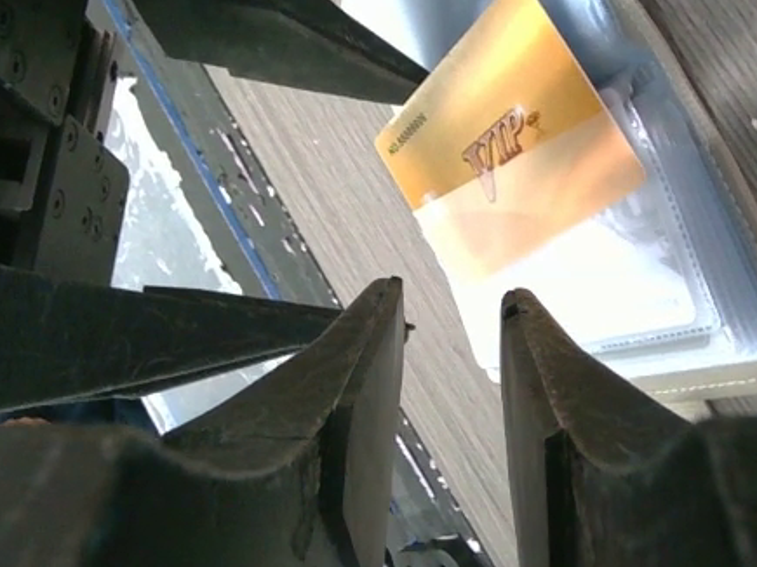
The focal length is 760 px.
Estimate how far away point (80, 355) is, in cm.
12.7
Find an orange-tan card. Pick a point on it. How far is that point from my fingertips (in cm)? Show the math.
Where the fingertips would meet: pixel (449, 302), depth ≈ 14.9 cm
Orange-tan card: pixel (507, 150), depth ≈ 19.0 cm
Ahead = object depth − fingertip depth = 19.0 − 14.9 = 4.1 cm
Right of the fingertips ≈ 1.4 cm
Down from the fingertips ≈ -3.3 cm
Distance = √(ahead² + right² + down²) = √(4.1² + 1.4² + (-3.3)²) = 5.4 cm
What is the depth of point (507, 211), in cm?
19.9
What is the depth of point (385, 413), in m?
0.125
